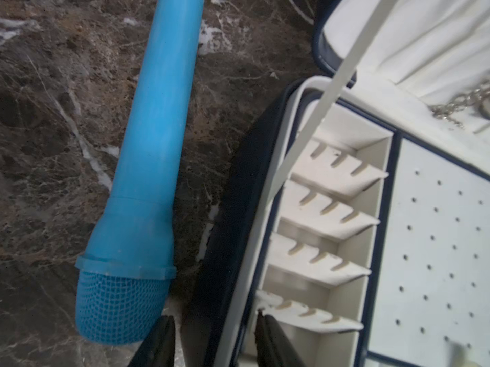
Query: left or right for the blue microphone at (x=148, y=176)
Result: left
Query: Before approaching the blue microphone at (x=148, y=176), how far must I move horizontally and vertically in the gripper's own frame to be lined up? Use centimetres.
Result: 3.5 left, 4.3 up
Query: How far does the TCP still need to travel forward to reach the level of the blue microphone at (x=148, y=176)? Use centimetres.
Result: 4.9
